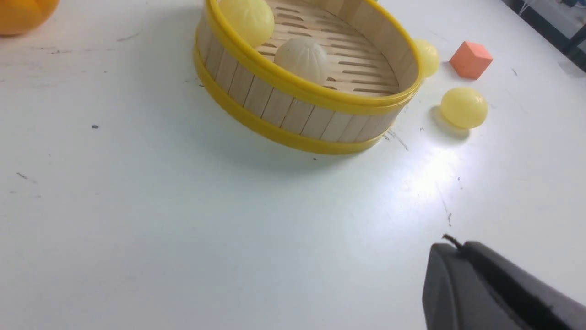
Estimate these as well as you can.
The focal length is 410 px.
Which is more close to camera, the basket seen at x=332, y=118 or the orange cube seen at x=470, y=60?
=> The basket is nearer.
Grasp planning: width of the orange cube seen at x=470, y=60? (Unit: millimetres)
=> That'd be about 46 mm.
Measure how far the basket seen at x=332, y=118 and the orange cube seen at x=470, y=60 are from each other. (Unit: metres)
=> 0.321 m
